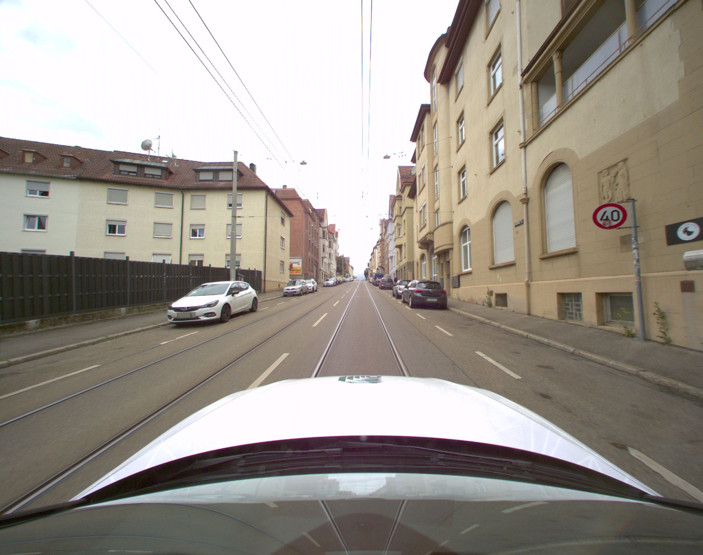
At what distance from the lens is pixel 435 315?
35.7 feet

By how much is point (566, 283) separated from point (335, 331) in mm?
6809

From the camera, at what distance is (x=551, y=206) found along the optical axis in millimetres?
8534

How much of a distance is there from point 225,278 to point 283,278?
12.5 meters

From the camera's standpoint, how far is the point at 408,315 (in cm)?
1067

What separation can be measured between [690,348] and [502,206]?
26.6ft

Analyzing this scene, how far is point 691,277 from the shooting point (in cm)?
473

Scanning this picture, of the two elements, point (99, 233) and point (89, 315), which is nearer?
point (89, 315)

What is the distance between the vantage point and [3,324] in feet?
11.8

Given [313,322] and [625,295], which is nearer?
[625,295]

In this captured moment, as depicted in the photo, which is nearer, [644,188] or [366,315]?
[644,188]

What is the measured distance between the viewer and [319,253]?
59032 mm

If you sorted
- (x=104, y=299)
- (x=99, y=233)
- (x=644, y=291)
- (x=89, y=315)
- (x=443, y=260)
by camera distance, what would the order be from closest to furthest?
1. (x=644, y=291)
2. (x=89, y=315)
3. (x=104, y=299)
4. (x=443, y=260)
5. (x=99, y=233)

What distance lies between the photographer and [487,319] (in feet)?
30.0

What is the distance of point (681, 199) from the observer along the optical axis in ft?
16.1

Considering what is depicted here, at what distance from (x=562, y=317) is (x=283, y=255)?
1066 inches

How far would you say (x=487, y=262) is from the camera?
1255cm

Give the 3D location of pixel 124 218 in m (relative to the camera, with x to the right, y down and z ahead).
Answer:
(-20.57, -5.02, 23.31)

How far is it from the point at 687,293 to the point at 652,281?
62cm

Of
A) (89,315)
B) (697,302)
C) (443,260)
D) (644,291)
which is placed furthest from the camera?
(443,260)

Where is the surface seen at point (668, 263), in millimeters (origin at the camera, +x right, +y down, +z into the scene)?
(6117, -240, 5147)

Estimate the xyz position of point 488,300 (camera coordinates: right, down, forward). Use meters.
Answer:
(6.13, 1.14, 12.17)

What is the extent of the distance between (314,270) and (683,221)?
4719cm
